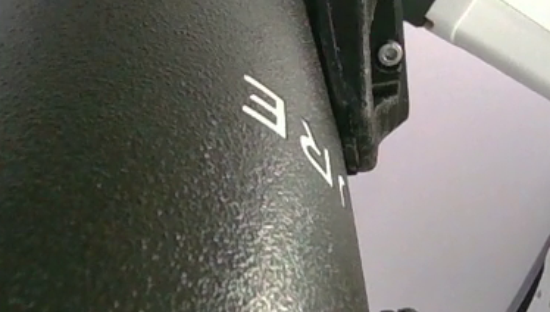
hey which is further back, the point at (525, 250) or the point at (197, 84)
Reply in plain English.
Comparing how far the point at (525, 250) and the point at (197, 84) are from the camera, the farther is the point at (525, 250).
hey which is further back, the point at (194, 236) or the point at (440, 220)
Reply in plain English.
Comparing how far the point at (194, 236) and the point at (440, 220) are from the camera, the farther is the point at (440, 220).
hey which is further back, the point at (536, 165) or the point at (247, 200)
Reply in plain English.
Comparing how far the point at (536, 165) and the point at (247, 200) are from the camera, the farther is the point at (536, 165).
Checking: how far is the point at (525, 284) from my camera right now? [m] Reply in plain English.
Looking through the camera, the point at (525, 284) is about 0.837 meters away.
